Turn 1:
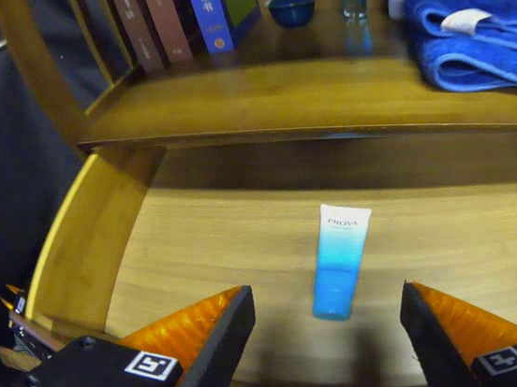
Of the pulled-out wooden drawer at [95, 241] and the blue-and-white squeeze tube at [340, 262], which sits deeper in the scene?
The pulled-out wooden drawer

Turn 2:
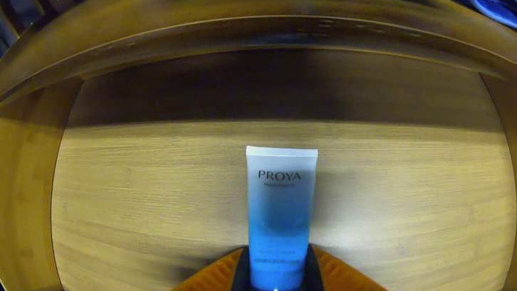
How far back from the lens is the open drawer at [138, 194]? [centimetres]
15.9cm

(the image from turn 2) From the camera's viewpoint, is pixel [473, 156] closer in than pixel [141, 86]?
Yes

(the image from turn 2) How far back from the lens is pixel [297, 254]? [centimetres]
11.7cm

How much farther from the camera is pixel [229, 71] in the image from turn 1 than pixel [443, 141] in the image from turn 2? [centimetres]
16.6cm

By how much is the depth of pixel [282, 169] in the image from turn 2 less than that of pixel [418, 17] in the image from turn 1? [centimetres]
6.2cm

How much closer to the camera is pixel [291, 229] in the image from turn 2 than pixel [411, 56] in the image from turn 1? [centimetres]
12.4cm

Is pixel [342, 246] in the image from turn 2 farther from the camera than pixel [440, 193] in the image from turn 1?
No

